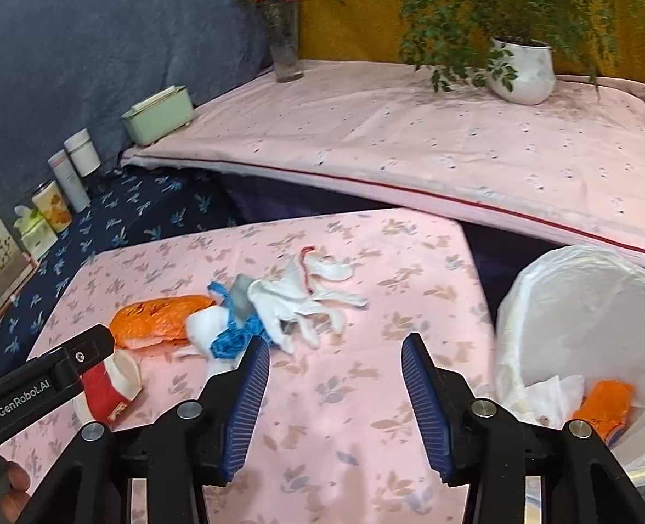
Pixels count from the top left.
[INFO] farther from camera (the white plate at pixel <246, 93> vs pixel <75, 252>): not in the image
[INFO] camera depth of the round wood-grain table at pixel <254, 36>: not found
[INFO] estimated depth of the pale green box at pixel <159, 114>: 78.6 cm
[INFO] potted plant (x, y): <520, 68>
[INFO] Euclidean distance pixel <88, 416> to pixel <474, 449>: 36.2 cm
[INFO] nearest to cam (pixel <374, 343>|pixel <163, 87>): pixel <374, 343>
